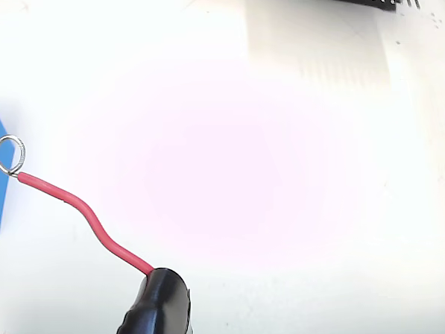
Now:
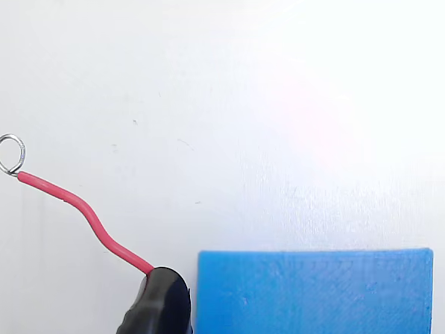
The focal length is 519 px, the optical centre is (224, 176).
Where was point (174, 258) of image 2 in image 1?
out of view
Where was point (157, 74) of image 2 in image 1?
out of view
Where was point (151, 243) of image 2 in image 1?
out of view
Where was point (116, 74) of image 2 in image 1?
out of view
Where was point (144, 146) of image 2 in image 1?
out of view
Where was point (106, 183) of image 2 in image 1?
out of view
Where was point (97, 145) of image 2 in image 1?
out of view
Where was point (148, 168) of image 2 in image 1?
out of view
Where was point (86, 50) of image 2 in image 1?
out of view
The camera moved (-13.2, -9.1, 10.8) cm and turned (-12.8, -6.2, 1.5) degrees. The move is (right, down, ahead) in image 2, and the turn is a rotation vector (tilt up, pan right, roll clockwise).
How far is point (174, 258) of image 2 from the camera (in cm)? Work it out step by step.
Match in image 1: out of view, so can't triangulate
Estimated depth ≈ 14.8 cm
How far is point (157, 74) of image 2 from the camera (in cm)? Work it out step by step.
Match in image 1: out of view, so can't triangulate
Estimated depth ≈ 16.2 cm
